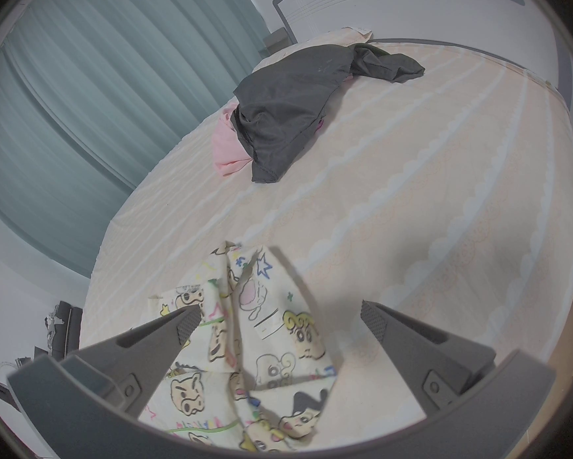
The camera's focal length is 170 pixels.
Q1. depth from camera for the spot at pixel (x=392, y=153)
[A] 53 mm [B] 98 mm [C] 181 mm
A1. C

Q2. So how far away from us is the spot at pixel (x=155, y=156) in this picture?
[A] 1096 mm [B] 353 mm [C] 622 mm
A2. A

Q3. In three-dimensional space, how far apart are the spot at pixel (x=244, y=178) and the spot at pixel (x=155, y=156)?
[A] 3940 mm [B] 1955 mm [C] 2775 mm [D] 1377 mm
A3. D

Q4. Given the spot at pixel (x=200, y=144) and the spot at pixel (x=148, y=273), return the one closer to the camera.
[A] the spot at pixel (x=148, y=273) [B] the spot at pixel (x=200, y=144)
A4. A

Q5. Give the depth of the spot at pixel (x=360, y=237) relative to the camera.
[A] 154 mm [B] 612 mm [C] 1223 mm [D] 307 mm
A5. A

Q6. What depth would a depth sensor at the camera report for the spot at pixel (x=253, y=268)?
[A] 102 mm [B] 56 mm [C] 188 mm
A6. C

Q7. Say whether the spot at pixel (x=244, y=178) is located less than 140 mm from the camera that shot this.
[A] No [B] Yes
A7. A

